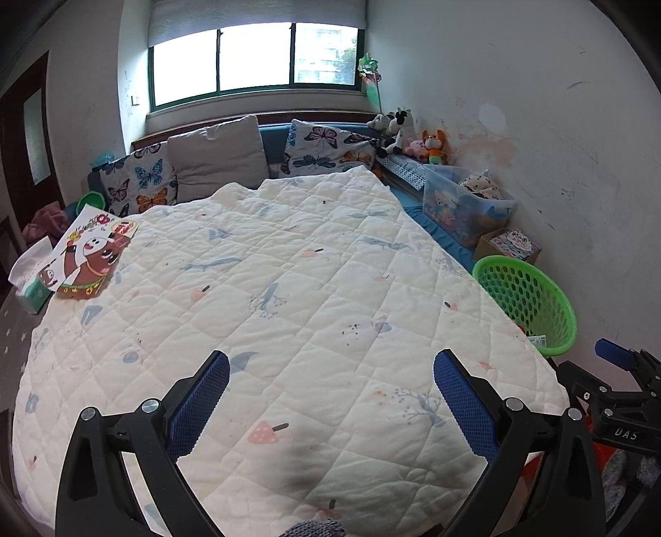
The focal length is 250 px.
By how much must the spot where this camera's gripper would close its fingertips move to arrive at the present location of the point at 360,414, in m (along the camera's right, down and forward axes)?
(0.029, 0.086, 0.077)

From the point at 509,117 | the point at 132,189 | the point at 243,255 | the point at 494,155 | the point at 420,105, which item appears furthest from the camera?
the point at 420,105

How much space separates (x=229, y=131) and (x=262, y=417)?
5.104 feet

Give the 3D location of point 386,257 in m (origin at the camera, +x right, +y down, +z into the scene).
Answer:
(0.087, -0.036, 0.387)

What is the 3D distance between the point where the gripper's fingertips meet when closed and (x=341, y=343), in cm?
14.1

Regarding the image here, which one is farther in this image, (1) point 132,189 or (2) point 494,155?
(1) point 132,189

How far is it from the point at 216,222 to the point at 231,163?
1.106 metres

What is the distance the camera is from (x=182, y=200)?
4.376 ft

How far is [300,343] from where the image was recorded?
26.5cm

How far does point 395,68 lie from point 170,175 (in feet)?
5.867

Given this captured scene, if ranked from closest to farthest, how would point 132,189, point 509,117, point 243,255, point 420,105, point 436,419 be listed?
point 436,419 < point 243,255 < point 509,117 < point 132,189 < point 420,105

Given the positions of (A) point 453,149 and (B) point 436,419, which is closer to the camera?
(B) point 436,419

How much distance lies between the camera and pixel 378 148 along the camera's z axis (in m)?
1.542

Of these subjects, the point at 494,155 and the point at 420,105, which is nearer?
the point at 494,155

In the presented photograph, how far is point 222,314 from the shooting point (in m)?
0.290

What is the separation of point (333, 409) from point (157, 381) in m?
0.189

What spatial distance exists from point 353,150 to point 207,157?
2.999 feet

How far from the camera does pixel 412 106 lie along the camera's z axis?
1.395 metres

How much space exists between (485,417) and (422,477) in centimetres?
15.7

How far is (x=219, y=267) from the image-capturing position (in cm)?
35.7

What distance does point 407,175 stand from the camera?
4.427ft

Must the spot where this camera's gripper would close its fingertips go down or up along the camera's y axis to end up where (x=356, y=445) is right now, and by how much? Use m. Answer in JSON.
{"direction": "down", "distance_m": 0.106}

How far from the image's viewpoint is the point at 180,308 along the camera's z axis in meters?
0.293

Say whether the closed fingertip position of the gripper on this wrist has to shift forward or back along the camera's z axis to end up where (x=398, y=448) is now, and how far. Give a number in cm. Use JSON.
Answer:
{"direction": "forward", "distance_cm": 5.0}

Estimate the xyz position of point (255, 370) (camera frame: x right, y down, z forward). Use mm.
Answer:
(-74, 89, 238)

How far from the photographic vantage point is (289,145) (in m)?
1.422

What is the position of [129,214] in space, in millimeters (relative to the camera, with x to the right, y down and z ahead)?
(-1218, -407, 1151)
